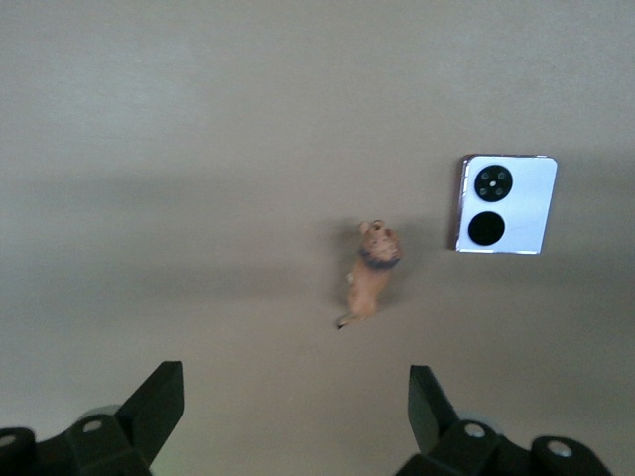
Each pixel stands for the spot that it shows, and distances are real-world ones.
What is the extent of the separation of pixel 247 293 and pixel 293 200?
0.105 meters

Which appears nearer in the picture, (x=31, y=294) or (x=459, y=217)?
(x=459, y=217)

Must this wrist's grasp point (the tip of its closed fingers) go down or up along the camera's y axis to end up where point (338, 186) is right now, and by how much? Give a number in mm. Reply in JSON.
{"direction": "up", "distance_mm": 112}

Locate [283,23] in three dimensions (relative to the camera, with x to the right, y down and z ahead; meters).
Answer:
(-0.030, -0.176, 0.307)

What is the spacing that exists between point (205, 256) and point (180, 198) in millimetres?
60

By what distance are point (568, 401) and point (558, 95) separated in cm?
30.2

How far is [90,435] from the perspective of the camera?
0.333 ft

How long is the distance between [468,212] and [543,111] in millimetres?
100

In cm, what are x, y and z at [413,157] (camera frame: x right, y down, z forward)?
(8.0, -7.4, 33.2)

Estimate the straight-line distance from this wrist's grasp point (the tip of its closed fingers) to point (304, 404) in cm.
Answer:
27.7

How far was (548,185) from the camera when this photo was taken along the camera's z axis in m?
0.320

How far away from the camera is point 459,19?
0.975 feet

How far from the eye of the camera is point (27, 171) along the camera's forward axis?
360 millimetres

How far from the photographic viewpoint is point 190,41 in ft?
1.036

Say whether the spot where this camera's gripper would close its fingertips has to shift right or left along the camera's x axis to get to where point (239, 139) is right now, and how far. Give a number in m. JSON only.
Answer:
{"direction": "left", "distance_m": 0.061}

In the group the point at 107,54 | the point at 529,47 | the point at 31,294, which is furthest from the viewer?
the point at 31,294

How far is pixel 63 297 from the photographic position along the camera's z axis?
1.309ft

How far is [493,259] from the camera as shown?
354mm

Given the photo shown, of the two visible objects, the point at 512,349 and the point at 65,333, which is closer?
the point at 512,349

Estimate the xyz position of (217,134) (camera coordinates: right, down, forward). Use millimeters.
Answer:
(-90, -95, 337)

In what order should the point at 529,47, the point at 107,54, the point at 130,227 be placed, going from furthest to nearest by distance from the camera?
the point at 130,227 → the point at 107,54 → the point at 529,47

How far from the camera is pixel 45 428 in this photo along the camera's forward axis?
45.6cm

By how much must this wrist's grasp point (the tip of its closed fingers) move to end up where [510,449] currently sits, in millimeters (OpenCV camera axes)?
(62, -5, -60)

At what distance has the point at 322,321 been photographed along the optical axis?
38.5cm

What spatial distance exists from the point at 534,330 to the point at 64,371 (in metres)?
0.503

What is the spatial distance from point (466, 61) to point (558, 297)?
0.231 metres

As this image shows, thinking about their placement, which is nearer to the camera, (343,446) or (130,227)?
(130,227)
